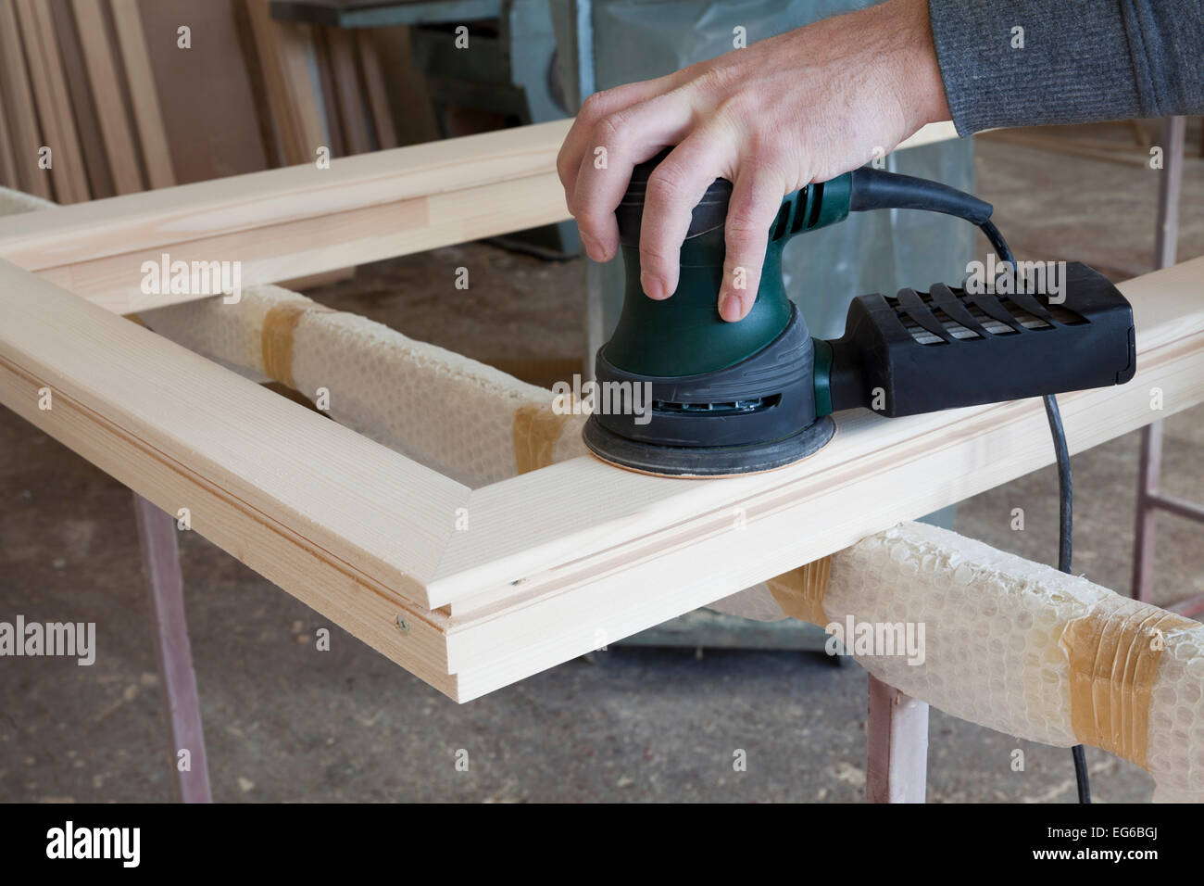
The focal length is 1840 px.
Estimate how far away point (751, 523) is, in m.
0.89
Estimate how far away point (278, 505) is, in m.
0.87
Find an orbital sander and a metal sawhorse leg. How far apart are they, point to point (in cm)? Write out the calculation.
Orbital sander: at (862, 368), depth ~ 92.6 cm
Metal sawhorse leg: at (172, 648), depth ~ 146.3 cm
Offset in the image plane ~ 51.2 cm
Depth offset = 146.3 - 92.6 = 53.7 cm
Total distance = sqrt(offset in the image plane**2 + depth offset**2) = sqrt(51.2**2 + 53.7**2) = 74.2 cm
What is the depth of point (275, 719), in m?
2.02
